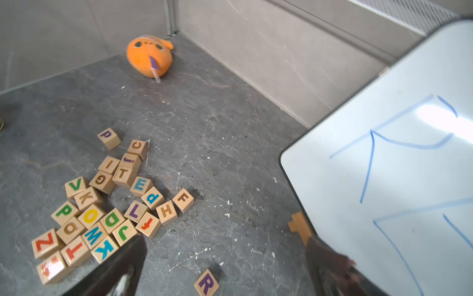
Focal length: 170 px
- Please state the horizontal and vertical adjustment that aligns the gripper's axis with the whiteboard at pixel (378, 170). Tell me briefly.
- Move the gripper 0.209 m right and 0.041 m down.
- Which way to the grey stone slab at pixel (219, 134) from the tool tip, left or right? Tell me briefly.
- Left, that's it.
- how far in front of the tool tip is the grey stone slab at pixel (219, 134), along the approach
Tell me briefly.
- 0.354 m in the pointing direction.
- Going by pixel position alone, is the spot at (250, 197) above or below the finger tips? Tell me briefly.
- The spot at (250, 197) appears above the finger tips in the picture.
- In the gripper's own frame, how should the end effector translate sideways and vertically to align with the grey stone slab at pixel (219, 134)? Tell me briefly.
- Shift 0.030 m left and 0.080 m down.
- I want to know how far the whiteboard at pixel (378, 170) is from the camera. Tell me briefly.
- 0.232 m, roughly.
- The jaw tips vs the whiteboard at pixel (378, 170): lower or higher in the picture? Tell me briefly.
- In the picture, the jaw tips appear lower than the whiteboard at pixel (378, 170).
